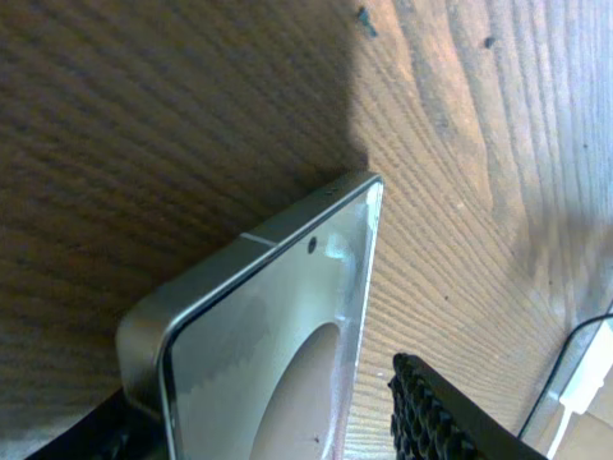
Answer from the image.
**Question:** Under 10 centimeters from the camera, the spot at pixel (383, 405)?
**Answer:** No.

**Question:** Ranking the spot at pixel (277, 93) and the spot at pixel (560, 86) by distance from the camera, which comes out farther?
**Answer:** spot at pixel (560, 86)

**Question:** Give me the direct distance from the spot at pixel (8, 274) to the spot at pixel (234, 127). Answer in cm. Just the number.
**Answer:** 4.8

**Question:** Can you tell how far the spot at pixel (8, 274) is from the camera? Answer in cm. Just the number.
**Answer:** 6.7

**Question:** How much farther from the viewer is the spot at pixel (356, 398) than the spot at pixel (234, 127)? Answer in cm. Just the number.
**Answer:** 8.0

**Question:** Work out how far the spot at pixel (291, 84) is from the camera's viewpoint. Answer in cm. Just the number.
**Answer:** 9.0

